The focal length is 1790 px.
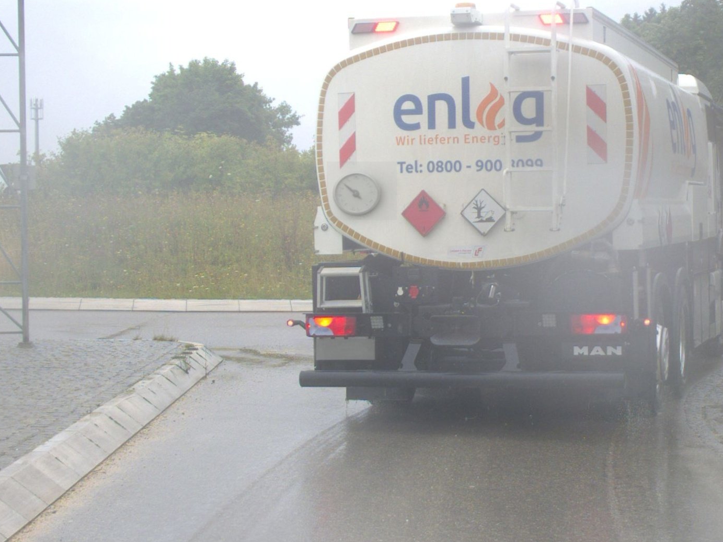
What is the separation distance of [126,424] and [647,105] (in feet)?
14.0

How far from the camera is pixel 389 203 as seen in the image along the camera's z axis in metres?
12.9

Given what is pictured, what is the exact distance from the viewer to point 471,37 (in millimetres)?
12648

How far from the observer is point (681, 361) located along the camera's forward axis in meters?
12.9

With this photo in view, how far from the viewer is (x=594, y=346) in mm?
12291

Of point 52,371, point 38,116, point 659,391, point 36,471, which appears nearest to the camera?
point 36,471

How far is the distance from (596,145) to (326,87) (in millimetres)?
2037

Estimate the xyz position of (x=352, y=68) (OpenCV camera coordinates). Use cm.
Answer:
(-7, -147, 1308)

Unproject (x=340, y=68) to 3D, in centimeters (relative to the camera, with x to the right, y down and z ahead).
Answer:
(-16, -147, 1308)

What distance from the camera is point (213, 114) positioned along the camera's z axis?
12.9 meters

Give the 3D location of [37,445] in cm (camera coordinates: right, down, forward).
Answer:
(-195, 104, 1084)

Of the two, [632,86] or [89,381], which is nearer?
[632,86]

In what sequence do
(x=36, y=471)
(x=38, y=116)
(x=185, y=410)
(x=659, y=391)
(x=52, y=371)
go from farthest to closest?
(x=38, y=116)
(x=52, y=371)
(x=185, y=410)
(x=659, y=391)
(x=36, y=471)

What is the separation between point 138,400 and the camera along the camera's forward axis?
1338 cm

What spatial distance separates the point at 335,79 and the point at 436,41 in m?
0.83

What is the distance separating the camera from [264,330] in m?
12.9

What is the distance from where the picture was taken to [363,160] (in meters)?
13.1

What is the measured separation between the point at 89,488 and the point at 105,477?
1.52ft

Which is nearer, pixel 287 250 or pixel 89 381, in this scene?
pixel 287 250

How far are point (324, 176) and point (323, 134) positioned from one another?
34 cm

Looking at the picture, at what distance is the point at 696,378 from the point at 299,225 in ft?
9.90

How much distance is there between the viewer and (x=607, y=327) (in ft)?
40.2

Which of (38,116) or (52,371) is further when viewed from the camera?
(38,116)
